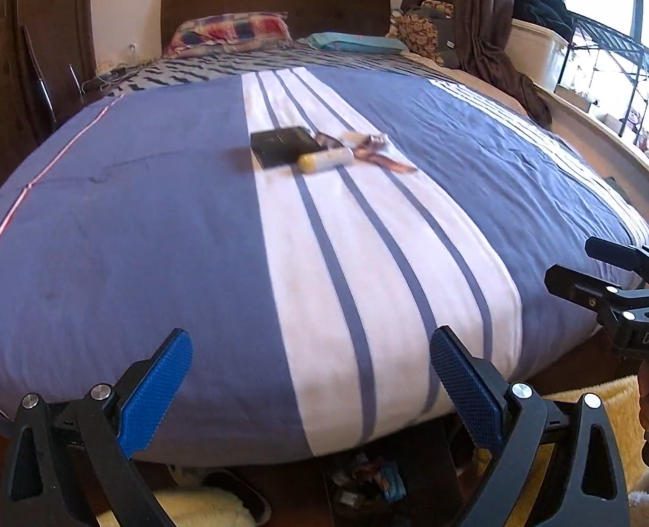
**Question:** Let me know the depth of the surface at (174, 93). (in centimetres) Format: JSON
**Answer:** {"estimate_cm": 59.7}

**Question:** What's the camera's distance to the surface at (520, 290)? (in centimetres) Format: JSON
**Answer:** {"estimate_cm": 22.1}

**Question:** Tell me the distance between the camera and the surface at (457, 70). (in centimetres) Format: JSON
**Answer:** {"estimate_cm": 121.3}

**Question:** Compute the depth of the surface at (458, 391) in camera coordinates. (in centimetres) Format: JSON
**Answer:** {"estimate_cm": 8.6}

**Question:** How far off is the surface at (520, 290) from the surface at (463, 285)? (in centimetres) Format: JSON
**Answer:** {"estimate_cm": 6.5}

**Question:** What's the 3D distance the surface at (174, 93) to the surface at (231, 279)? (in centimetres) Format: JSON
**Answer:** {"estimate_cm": 67.8}

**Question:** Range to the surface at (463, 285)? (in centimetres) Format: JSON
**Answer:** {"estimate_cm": 21.8}

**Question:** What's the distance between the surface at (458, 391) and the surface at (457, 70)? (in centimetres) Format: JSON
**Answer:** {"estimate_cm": 170.7}

